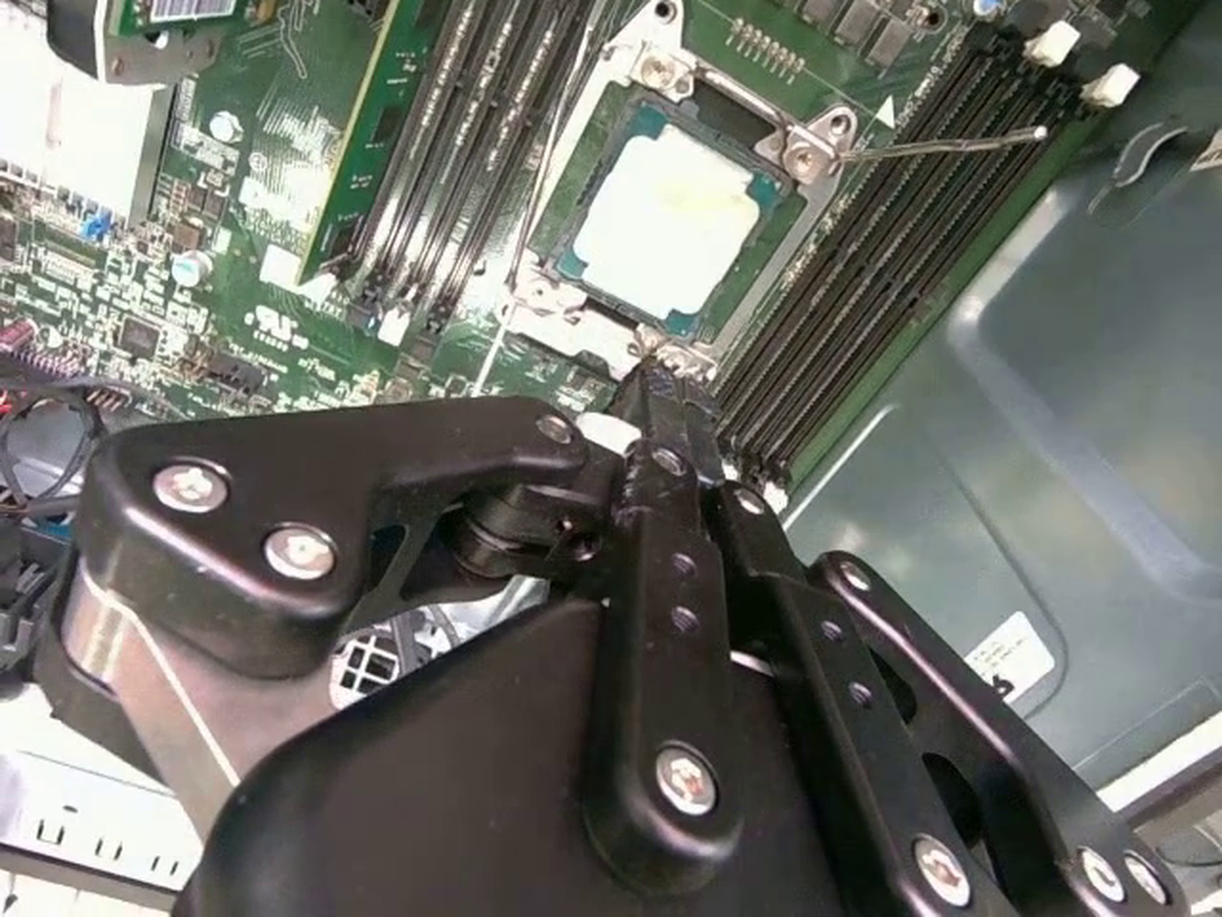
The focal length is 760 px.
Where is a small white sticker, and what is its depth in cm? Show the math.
Location: (1012, 660)
Edge pixels: (992, 634), (1036, 683)
Apparent size = √((1036 − 992)² + (683 − 634)²) = 66 px
Actual size ≈ 1.4 cm
Depth = focal length × actual size / apparent size = 760 × 1.4 / 66 = 16.1 cm
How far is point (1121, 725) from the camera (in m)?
0.135
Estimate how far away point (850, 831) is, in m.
0.069
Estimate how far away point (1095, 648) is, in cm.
14.7
